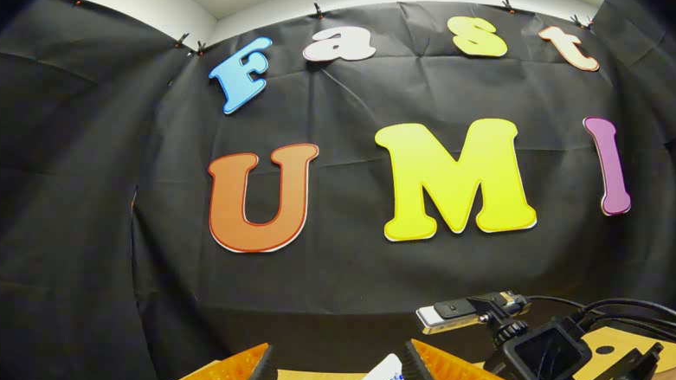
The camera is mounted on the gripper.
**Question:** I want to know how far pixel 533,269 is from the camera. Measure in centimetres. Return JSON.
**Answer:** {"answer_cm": 47.4}

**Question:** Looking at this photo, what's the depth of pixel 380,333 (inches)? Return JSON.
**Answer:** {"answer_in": 19.1}

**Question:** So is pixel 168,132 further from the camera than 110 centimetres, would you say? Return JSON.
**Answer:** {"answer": false}

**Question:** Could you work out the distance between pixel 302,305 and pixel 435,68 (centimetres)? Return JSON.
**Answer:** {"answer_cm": 78.0}

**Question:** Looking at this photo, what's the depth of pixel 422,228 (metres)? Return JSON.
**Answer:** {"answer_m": 0.547}

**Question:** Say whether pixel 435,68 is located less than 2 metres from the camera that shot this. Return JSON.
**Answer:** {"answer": true}

